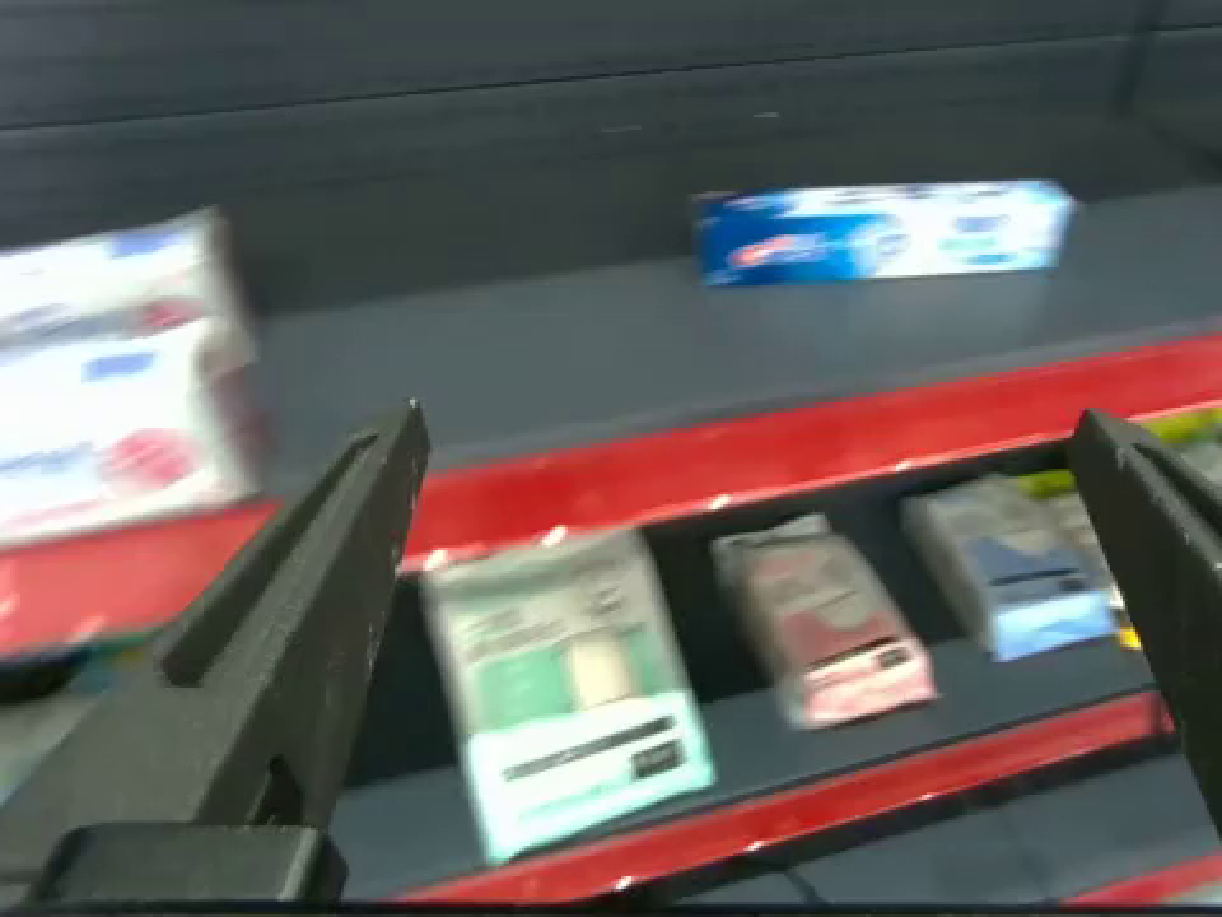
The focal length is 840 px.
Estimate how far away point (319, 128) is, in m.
0.561
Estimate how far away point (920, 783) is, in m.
0.731
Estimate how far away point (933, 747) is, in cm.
72.6
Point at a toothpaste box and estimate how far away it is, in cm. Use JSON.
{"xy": [877, 230], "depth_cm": 45.0}
